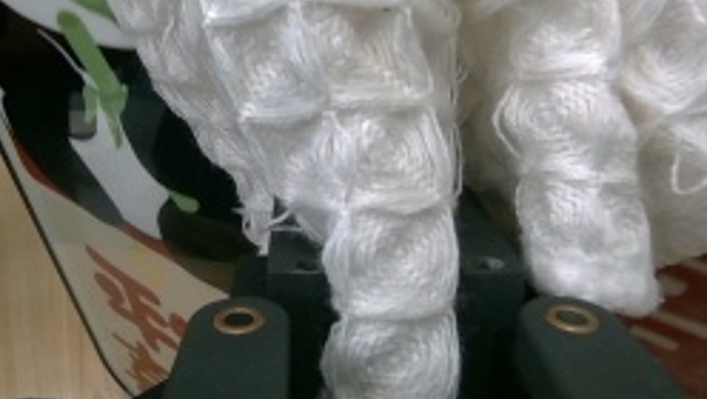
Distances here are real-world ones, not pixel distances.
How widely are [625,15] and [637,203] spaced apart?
23mm

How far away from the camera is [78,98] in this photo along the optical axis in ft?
0.548

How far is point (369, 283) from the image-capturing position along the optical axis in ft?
0.231

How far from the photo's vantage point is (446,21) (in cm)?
7.4

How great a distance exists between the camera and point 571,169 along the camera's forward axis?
0.077 m

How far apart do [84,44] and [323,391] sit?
0.115 metres

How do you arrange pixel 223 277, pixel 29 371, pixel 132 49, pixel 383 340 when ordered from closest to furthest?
pixel 383 340 → pixel 132 49 → pixel 223 277 → pixel 29 371

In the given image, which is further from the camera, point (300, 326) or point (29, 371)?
point (29, 371)

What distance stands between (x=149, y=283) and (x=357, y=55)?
0.170 metres

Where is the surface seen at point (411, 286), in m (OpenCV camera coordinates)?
(0.006, 0.010, 0.070)

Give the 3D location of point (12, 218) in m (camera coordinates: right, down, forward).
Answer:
(-0.236, 0.013, 0.416)

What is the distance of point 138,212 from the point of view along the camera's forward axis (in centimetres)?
18.7

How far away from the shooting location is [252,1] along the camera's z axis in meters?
0.069

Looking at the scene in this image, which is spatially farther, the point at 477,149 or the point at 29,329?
the point at 29,329

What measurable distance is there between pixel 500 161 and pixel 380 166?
0.023m

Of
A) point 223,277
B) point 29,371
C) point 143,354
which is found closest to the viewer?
point 223,277

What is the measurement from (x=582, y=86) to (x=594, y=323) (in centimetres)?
2.7

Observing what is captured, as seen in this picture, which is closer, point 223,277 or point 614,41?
point 614,41

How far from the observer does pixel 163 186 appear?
0.168 m

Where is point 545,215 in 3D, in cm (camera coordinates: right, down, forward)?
(2.4, 0.2, 7.9)

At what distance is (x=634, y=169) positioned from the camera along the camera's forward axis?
0.254ft

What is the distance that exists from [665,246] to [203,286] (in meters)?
0.139

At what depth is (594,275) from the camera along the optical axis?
78 mm
